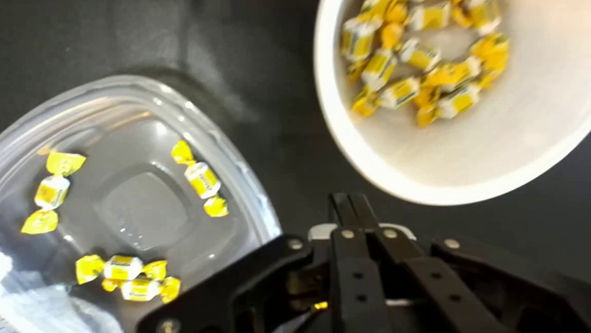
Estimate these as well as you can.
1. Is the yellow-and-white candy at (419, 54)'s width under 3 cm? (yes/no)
Yes.
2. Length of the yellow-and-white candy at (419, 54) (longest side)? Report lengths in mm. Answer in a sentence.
The longest side of the yellow-and-white candy at (419, 54) is approximately 24 mm.
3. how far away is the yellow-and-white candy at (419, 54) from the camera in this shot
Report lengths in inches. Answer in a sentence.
The yellow-and-white candy at (419, 54) appears at a camera distance of 9.1 in.
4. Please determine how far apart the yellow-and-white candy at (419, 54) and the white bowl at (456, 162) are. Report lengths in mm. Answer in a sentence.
From the yellow-and-white candy at (419, 54) to the white bowl at (456, 162) it is 70 mm.
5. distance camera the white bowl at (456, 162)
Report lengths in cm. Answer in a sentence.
From the lens, the white bowl at (456, 162) is about 23.2 cm away.
